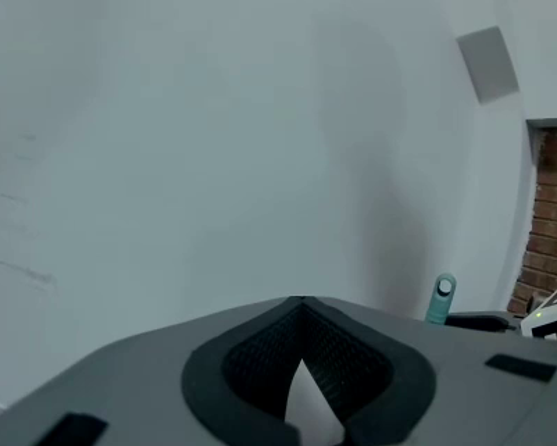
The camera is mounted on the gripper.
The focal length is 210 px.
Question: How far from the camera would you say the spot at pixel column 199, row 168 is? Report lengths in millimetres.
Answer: 270 mm.

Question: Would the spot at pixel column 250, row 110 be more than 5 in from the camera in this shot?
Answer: Yes.

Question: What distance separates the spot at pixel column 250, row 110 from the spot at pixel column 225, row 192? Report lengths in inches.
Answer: 4.8 in.

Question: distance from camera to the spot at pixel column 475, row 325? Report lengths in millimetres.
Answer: 169 mm.

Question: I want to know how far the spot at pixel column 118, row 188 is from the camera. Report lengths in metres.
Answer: 0.241 m.

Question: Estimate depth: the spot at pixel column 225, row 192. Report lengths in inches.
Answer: 11.4 in.

